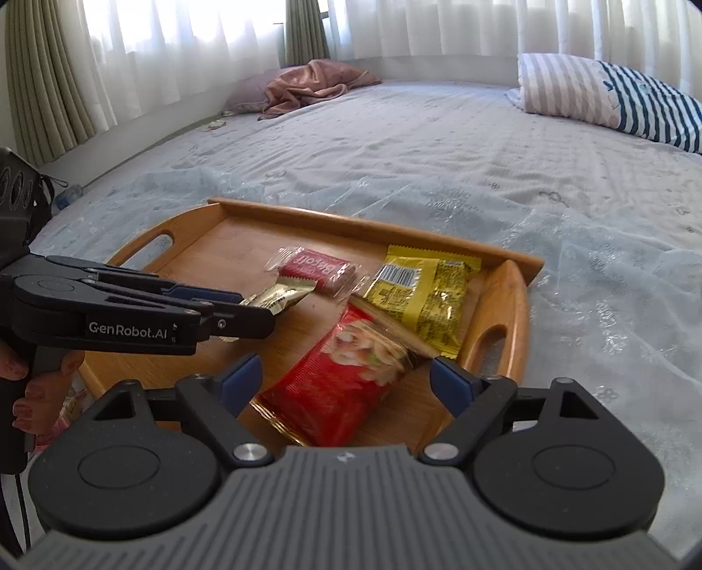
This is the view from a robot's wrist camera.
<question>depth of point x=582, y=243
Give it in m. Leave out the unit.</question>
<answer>0.232</answer>
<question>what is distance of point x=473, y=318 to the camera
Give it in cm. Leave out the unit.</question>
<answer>20.6</answer>
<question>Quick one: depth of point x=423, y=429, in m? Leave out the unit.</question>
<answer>0.155</answer>
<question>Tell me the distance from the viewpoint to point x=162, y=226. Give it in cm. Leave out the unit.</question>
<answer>32.5</answer>
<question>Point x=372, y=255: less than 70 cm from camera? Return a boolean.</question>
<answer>True</answer>
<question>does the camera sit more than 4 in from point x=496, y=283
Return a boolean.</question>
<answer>True</answer>
